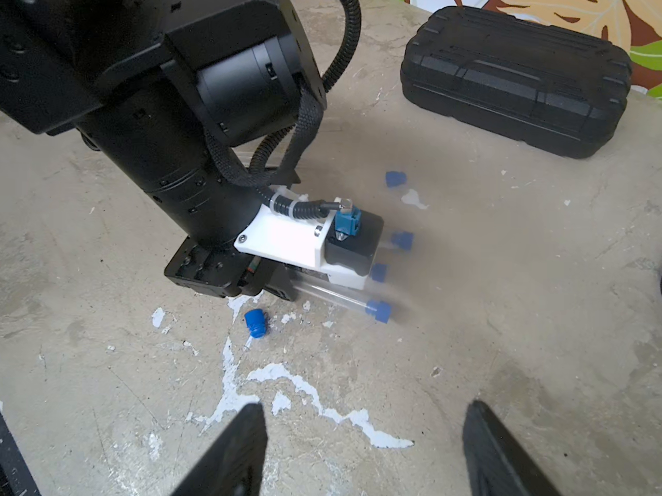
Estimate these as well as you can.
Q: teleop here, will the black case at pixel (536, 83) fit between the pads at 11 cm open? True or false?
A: False
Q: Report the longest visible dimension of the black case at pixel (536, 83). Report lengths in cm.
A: 24.1 cm
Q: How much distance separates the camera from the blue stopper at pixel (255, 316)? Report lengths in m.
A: 0.308 m
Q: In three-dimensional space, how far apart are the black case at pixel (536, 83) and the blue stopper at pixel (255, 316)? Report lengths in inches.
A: 14.3 in
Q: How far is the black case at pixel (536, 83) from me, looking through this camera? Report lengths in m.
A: 0.377 m
